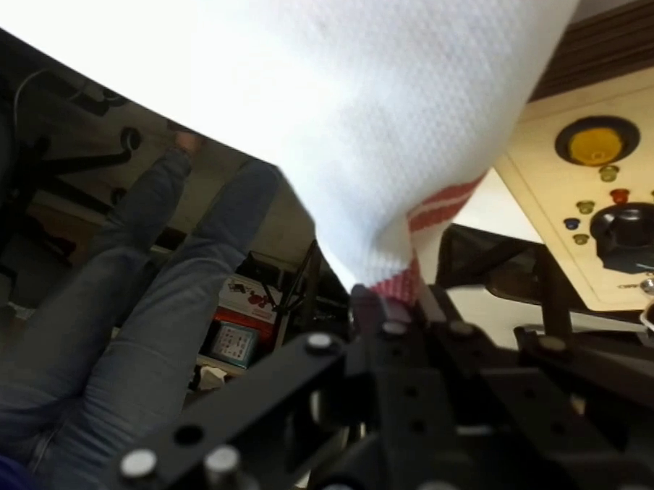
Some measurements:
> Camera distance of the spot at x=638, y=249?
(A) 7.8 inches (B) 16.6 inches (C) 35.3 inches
(A)
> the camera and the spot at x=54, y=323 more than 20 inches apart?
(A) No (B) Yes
(B)
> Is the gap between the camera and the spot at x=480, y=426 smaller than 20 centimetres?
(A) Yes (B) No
(A)
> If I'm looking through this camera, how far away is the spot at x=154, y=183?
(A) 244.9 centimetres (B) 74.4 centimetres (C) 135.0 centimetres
(C)
